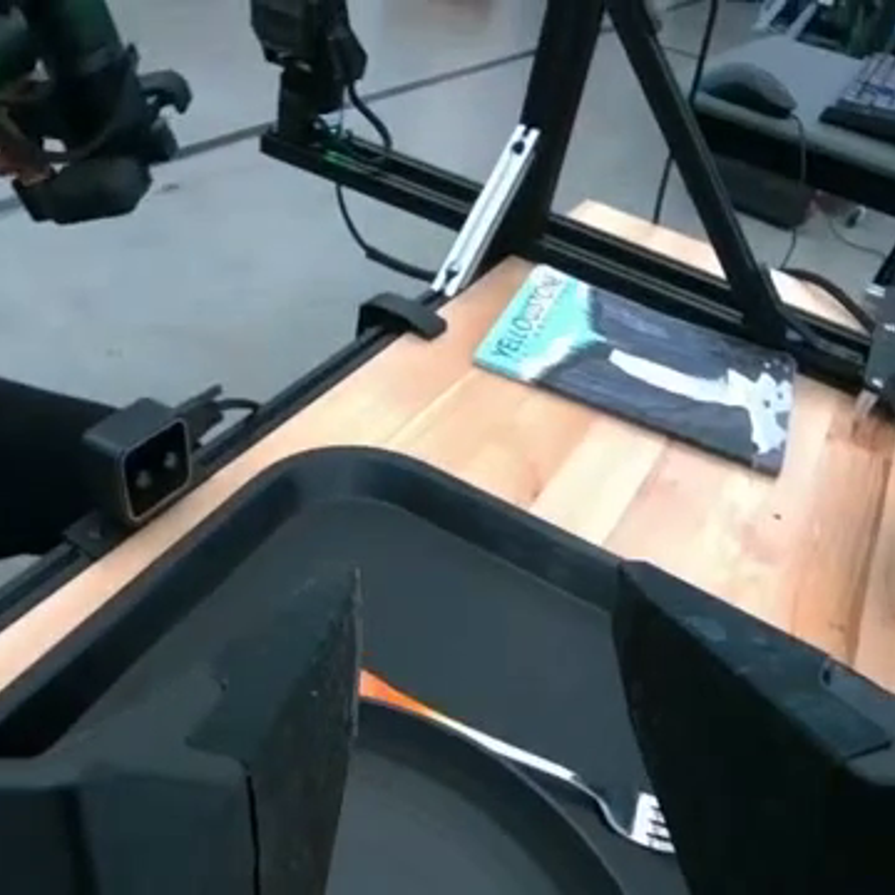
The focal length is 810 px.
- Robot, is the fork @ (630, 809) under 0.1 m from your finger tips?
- no
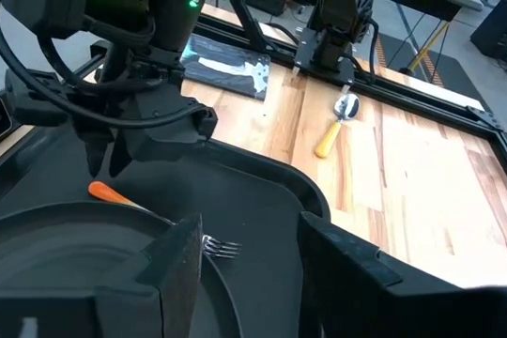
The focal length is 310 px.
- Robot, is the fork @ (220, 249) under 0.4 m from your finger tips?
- yes
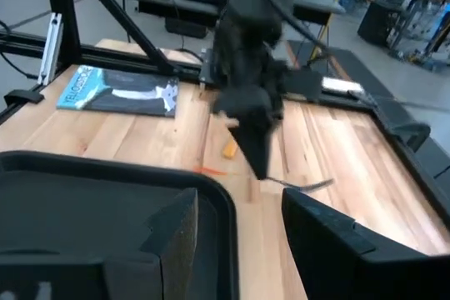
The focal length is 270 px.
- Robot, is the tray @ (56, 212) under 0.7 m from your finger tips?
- yes
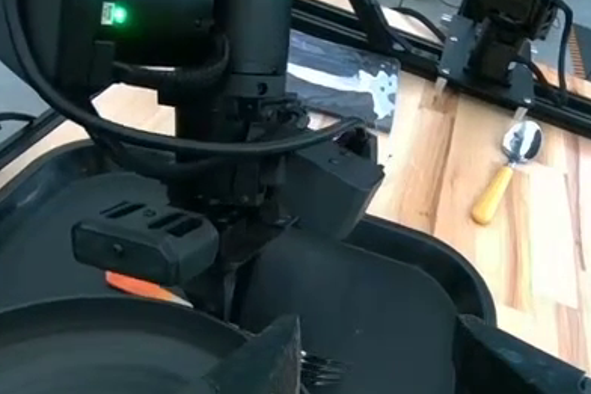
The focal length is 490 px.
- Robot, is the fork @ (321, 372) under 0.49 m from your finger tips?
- yes
